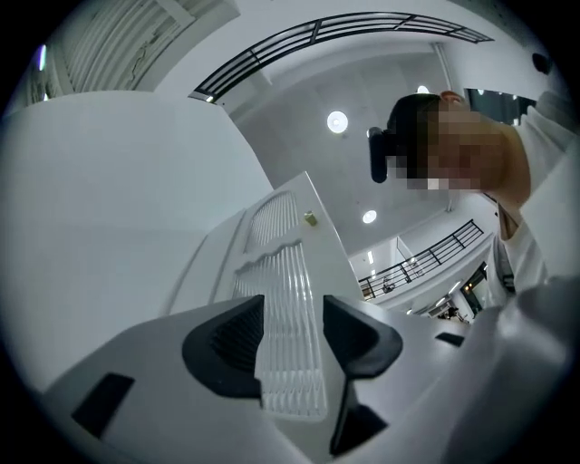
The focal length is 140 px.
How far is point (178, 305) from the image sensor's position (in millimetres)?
323

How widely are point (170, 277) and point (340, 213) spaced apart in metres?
5.538

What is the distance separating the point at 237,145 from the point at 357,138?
12.867 feet

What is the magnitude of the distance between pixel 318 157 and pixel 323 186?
1.033 meters

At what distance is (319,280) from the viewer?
151mm

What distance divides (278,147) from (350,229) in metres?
4.326

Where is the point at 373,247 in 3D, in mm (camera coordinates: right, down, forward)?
(3778, 806, 5741)

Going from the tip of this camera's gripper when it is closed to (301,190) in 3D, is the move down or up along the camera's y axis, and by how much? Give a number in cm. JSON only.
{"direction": "up", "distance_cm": 15.8}

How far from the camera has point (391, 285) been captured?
14.532ft

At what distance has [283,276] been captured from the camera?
181 millimetres

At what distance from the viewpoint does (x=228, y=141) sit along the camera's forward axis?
4.124 feet

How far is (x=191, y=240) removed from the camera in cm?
52.4

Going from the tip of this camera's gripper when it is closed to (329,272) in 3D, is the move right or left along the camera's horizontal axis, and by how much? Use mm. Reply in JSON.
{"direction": "right", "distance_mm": 35}

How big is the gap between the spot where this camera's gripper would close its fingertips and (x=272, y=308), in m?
0.103

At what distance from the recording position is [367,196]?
475.5 cm

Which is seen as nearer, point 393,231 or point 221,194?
point 221,194

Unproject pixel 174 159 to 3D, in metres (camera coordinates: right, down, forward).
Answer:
(-0.627, -0.378, 0.552)

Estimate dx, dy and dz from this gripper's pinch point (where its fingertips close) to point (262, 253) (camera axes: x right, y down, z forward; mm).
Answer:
(-69, -5, 171)

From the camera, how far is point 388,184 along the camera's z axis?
171.54 inches

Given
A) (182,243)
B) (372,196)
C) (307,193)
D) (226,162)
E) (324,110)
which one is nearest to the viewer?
(307,193)

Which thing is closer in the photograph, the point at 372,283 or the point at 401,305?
the point at 401,305

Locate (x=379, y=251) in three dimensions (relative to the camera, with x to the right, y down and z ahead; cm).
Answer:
(405.1, 97.9, 568.6)

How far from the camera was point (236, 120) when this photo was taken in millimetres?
2435

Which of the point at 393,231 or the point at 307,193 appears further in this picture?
the point at 393,231

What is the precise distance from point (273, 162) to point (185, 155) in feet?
13.203

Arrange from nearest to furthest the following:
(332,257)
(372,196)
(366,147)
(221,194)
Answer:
(332,257)
(221,194)
(366,147)
(372,196)

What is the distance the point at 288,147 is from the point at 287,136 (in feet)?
1.103
